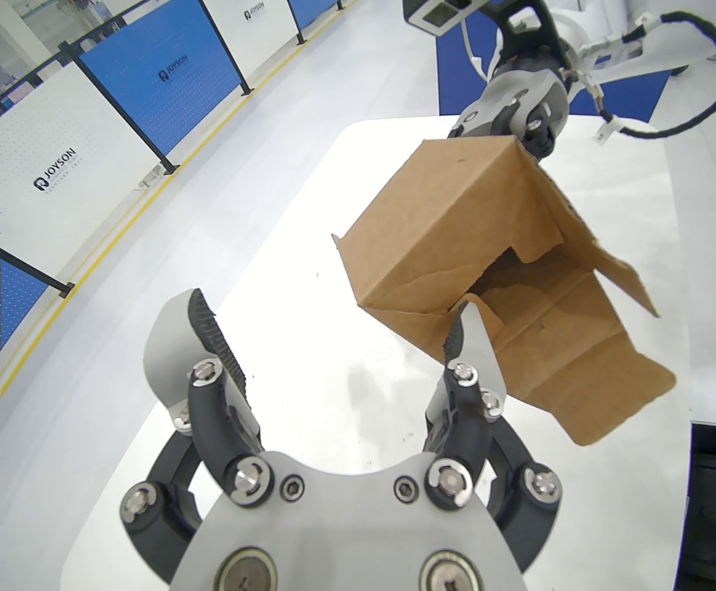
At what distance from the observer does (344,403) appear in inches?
12.39

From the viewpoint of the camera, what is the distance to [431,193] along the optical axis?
119mm

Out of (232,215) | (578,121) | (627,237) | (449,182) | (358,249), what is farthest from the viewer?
(232,215)

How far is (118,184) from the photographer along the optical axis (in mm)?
2281

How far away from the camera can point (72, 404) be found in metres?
1.416

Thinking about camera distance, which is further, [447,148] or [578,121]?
[578,121]

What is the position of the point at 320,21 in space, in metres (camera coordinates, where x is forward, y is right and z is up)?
(3.741, -0.410, 4.198)

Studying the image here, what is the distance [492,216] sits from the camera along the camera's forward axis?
11.0 cm

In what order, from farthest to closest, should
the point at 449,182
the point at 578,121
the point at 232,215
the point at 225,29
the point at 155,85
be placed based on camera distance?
1. the point at 225,29
2. the point at 155,85
3. the point at 232,215
4. the point at 578,121
5. the point at 449,182

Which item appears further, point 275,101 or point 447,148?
point 275,101

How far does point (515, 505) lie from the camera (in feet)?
0.214

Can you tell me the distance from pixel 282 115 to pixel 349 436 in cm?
303.3

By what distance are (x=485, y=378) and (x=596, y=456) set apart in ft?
0.811

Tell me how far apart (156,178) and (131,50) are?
1.075m

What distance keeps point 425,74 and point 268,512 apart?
2936 mm

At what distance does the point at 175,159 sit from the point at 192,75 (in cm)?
88.3

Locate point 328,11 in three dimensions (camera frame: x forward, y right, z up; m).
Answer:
(3.856, -0.296, 4.514)

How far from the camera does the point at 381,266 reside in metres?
0.120

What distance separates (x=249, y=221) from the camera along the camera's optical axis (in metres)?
1.782

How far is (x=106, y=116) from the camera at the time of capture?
206.1 cm

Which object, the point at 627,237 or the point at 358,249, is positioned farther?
the point at 627,237

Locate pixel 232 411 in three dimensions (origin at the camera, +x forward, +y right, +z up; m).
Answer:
(0.073, -0.032, -0.030)

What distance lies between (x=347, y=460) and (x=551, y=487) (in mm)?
253
